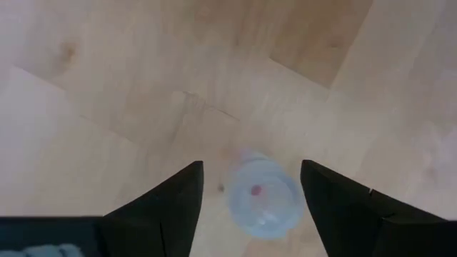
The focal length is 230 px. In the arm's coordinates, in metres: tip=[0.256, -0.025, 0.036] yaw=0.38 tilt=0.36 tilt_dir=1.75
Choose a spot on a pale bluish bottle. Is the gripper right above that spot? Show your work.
Pale bluish bottle: at (261, 204)
Spot straight below the gripper: (239, 156)
Offset right in the image: about 0.015 m
Offset up in the image: about -0.031 m
Image right, in the arm's axes = (cos(yaw), sin(yaw)) = (cos(0.38), sin(0.38)) = (0.929, 0.371)
Image up, in the arm's axes = (-sin(yaw), cos(yaw)) = (-0.371, 0.929)
Move = offset right * image right + offset up * image up = 0.015 * (0.929, 0.371) + (-0.031) * (-0.371, 0.929) = (0.025, -0.023) m
Goal = tip + move = (0.256, -0.025) + (0.025, -0.023) = (0.281, -0.048) m
Distance to move = sqrt(0.025^2 + (-0.023)^2) = 0.034 m
Lined up (within 0.02 m)? 0.034 >= 0.02, so no
